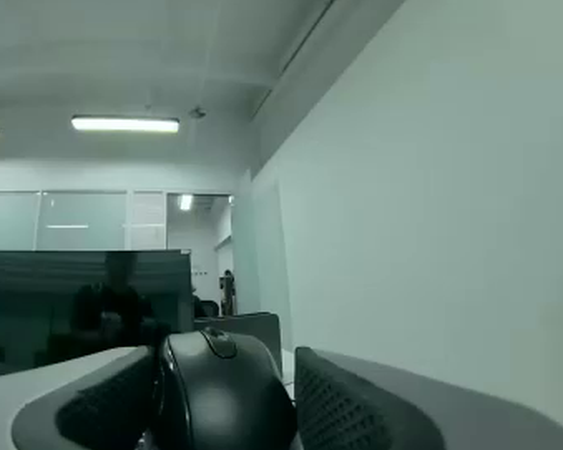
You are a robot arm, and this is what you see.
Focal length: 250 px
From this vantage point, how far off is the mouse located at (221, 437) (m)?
approx. 0.08 metres
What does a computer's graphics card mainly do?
Renders images for the display
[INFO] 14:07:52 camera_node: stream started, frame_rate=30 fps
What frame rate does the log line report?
The log line reports a frame rate of 30 fps.
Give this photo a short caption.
Gripper at a black mouse in an office
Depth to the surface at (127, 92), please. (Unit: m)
approx. 2.84 metres
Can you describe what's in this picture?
A black computer mouse sits between two dark, textured gripper fingers, with a dark monitor, a pale wall, glass partitions and a lit ceiling lamp behind it.
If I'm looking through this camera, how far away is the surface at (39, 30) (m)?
approx. 1.52 metres
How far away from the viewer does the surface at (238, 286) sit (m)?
approx. 3.38 metres
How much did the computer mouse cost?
Can't tell from the photo.
